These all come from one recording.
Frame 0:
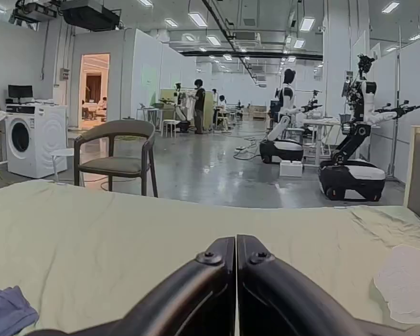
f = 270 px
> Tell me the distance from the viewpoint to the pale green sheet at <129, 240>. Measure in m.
0.86 m
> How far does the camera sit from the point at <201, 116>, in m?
7.41 m
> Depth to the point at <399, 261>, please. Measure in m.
0.55 m
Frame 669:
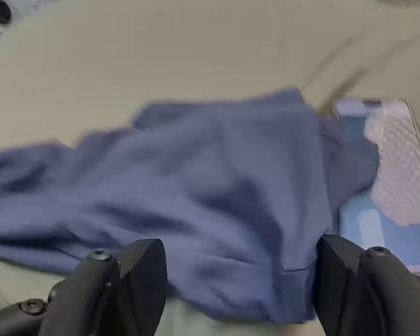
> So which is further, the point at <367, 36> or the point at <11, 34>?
the point at <11, 34>
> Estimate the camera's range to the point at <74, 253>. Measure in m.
0.20 m
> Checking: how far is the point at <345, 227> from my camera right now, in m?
0.17 m
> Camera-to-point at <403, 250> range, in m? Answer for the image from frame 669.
0.14 m
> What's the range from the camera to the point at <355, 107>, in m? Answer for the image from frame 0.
2.48 m
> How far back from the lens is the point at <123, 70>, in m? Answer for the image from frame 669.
0.36 m
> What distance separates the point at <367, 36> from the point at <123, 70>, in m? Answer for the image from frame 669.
0.33 m
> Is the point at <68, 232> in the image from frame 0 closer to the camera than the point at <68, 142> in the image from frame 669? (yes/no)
no
